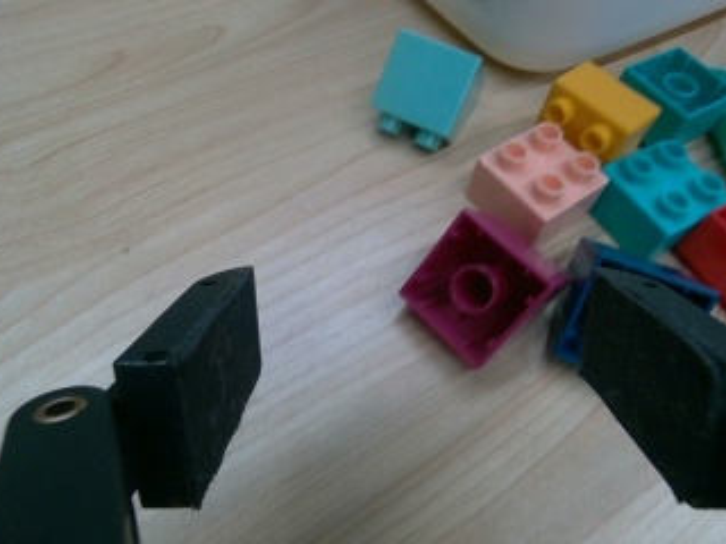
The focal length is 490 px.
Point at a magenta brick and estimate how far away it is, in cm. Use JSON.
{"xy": [482, 284], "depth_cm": 14.2}
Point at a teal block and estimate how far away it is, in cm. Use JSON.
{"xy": [425, 91], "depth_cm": 17.3}
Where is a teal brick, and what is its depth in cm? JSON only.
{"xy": [663, 193], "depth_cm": 15.4}
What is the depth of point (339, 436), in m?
0.130
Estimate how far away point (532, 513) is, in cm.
12.4
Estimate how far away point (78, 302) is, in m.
0.144
